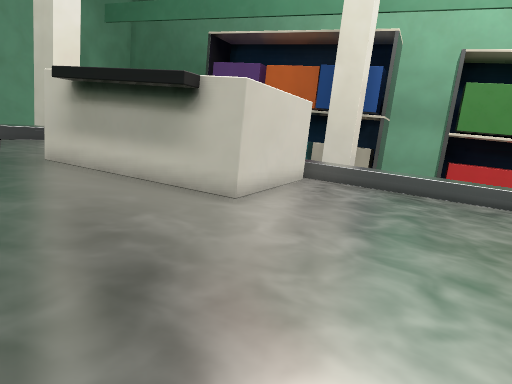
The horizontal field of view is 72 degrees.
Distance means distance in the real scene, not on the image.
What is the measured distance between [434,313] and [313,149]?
2.46 meters

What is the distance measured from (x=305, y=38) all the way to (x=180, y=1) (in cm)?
169.7

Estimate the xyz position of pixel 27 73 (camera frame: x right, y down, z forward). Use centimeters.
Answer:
(-260.1, -134.9, 399.4)

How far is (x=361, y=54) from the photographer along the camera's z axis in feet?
6.91

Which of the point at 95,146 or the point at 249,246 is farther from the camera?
the point at 95,146

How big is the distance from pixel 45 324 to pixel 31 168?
0.52 m

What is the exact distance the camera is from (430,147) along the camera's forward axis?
3.69m

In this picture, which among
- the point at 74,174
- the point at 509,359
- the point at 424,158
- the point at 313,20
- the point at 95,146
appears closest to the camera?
the point at 509,359

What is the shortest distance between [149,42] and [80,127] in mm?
5021

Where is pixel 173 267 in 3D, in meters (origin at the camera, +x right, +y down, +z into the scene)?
(-0.063, 0.058, 0.268)

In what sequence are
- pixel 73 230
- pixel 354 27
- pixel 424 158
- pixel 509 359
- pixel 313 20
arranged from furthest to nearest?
pixel 313 20
pixel 424 158
pixel 354 27
pixel 73 230
pixel 509 359

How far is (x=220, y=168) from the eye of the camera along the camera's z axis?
54.1 cm

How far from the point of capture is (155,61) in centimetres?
508.0

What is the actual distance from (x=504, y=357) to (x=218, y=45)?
121.32 inches

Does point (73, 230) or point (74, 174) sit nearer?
point (73, 230)

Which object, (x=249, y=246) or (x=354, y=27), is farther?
(x=354, y=27)

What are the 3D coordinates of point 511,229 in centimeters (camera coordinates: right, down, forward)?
(38.6, 5.7, 53.0)

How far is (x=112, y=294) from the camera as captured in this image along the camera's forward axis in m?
0.22

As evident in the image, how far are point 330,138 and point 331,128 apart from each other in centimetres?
6.3

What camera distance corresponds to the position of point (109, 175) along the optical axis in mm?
622

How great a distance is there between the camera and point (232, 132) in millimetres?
524

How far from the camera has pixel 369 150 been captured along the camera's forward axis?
247.3 cm

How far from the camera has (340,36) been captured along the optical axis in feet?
7.03
